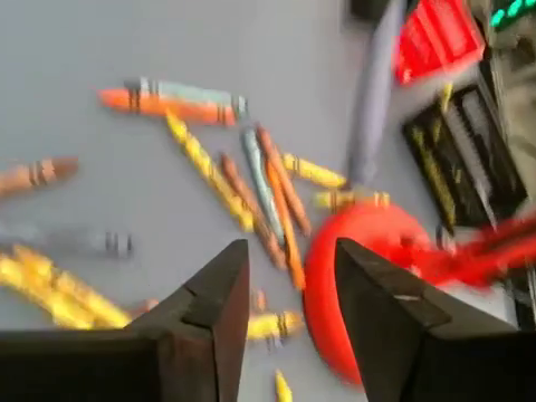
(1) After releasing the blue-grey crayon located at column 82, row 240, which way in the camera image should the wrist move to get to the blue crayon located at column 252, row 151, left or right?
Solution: right
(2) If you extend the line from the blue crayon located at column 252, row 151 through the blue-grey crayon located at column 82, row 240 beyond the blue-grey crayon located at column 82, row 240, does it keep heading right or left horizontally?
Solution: left
